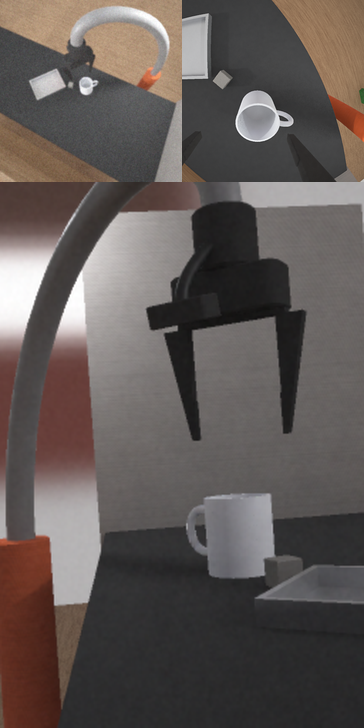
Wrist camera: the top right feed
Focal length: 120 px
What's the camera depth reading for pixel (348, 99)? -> Estimated at 141.9 centimetres.
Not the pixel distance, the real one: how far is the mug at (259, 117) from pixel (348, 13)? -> Estimated: 173.2 centimetres.
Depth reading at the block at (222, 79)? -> Its depth is about 22.2 centimetres.
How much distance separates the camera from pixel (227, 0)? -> 20.5 centimetres or so.
